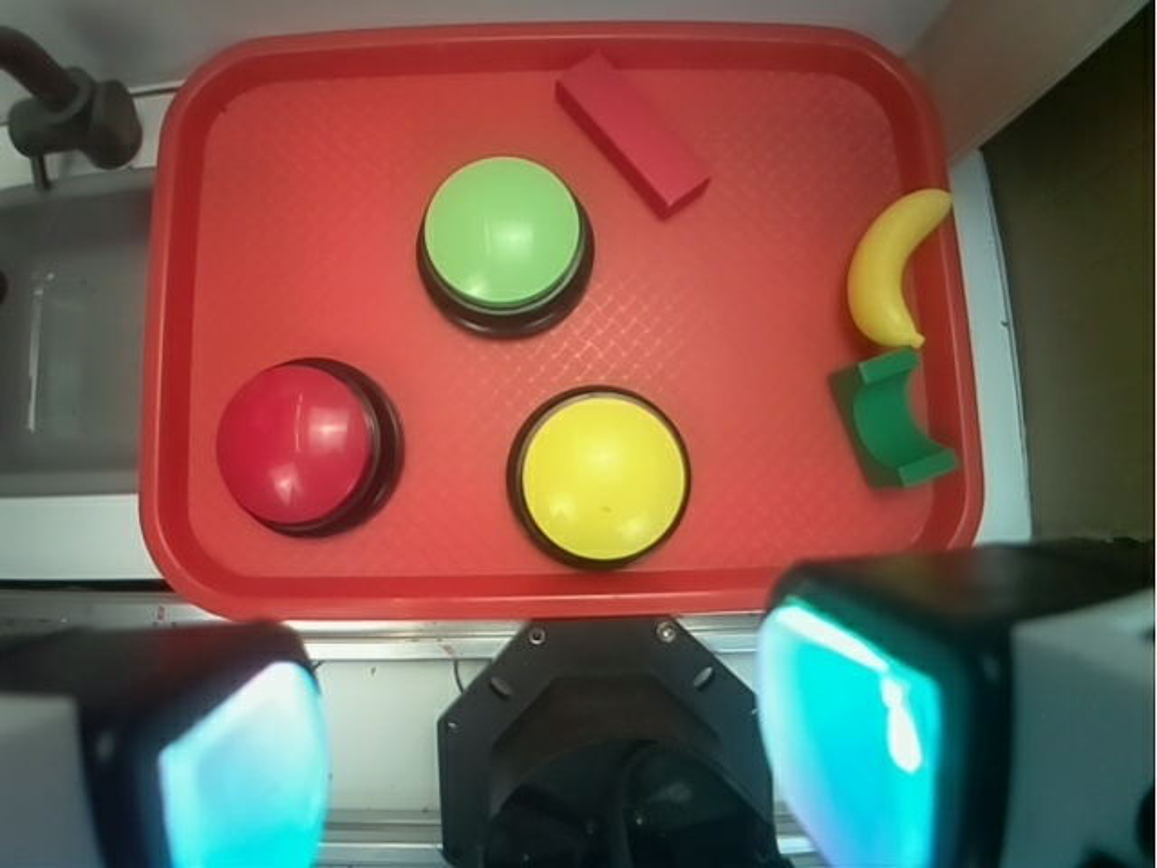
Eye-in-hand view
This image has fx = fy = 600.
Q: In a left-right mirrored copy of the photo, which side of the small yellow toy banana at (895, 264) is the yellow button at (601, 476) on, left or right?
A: Right.
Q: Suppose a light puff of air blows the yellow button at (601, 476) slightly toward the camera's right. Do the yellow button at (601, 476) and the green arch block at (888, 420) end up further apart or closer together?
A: Closer together.
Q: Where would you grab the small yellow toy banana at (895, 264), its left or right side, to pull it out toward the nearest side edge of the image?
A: Right.
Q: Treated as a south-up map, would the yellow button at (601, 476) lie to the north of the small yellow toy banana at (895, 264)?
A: Yes.
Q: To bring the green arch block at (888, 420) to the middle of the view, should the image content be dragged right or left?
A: Left.
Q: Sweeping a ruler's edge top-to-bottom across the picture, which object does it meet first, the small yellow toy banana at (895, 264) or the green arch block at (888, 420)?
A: The small yellow toy banana.
